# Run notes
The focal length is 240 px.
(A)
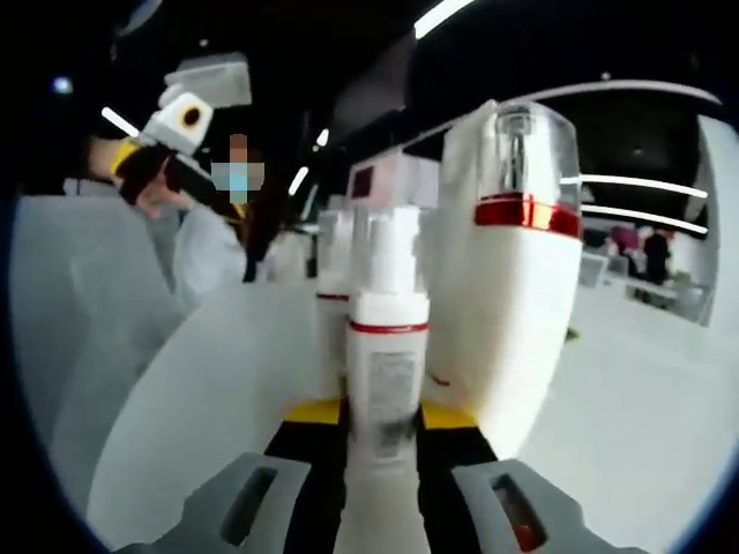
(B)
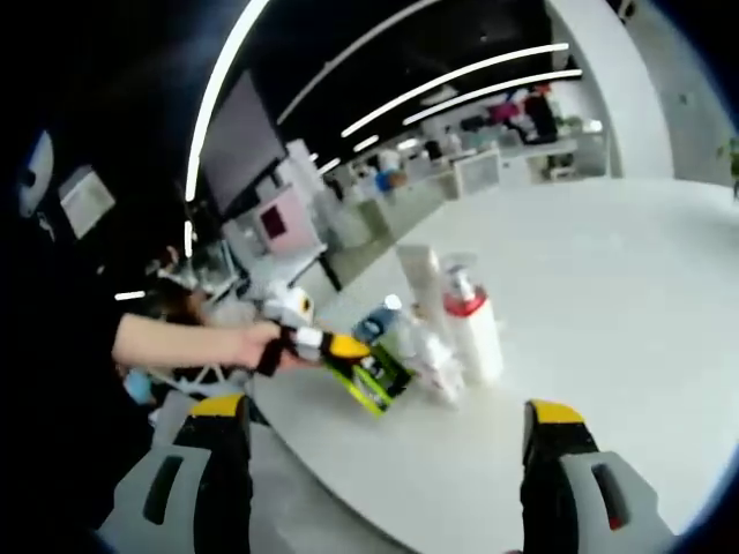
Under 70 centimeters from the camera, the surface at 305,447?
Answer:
yes
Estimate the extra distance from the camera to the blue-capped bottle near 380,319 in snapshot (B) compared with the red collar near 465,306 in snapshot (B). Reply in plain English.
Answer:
I'd say 11.9 centimeters.
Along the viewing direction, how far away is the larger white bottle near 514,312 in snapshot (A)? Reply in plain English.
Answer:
Depth: 7.3 centimeters.
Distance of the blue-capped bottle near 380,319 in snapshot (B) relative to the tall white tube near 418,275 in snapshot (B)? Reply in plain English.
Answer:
About 10.9 centimeters apart.
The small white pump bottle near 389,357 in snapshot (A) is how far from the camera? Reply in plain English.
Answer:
It's 8.3 centimeters away.
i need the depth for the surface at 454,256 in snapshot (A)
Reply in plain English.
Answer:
Somewhere near 11.4 centimeters.
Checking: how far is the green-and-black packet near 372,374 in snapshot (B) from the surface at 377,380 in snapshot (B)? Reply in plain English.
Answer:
About 1.0 centimeters, straight-line.
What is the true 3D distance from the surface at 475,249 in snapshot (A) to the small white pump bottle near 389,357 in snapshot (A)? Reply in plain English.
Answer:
Best guess: 5.3 centimeters.
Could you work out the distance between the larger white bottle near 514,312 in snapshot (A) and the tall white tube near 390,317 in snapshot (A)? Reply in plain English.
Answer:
It comes to 4.2 centimeters.
